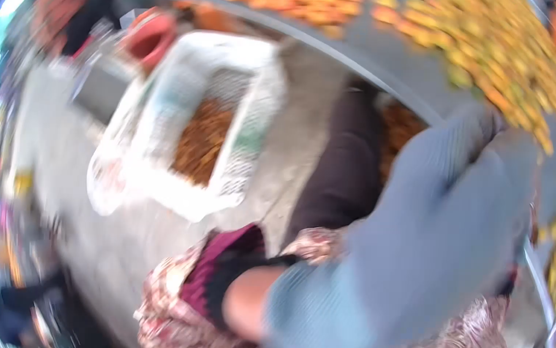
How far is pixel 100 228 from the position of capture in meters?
1.064

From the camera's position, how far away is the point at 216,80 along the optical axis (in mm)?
881

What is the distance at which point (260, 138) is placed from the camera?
678mm

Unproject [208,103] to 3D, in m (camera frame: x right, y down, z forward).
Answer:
(-0.276, -0.283, 0.840)

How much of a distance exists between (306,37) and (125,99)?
633 millimetres

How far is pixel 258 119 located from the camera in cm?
65.8

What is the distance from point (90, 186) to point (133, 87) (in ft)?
1.642

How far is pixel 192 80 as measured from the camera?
0.738m

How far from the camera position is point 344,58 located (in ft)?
1.136

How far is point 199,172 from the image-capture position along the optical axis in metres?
0.826

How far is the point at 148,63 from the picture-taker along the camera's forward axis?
0.596m

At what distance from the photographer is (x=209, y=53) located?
2.322 feet

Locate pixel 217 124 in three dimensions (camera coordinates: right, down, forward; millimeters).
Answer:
(-227, -188, 818)

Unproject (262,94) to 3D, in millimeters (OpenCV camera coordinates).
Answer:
(-44, -226, 607)
